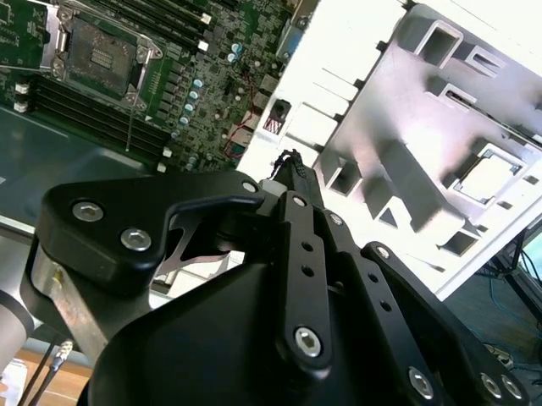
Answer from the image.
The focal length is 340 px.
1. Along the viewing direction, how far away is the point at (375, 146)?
Roughly 370 mm from the viewpoint.
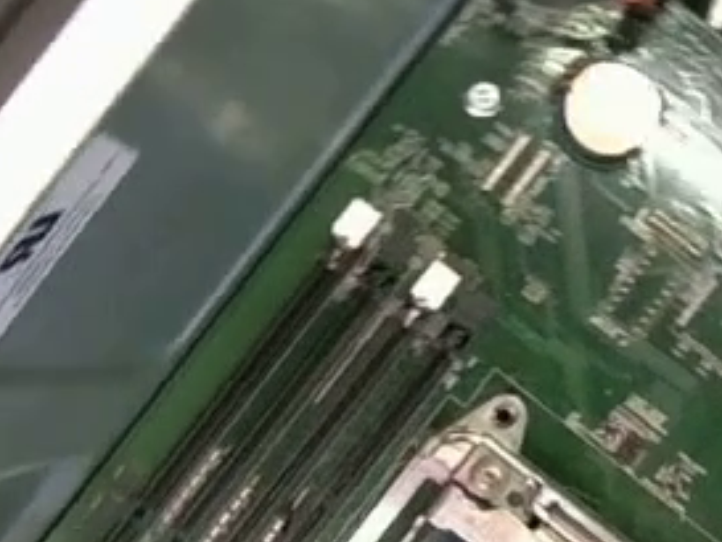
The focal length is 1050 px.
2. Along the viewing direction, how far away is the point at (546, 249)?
Roughly 232 mm from the viewpoint.
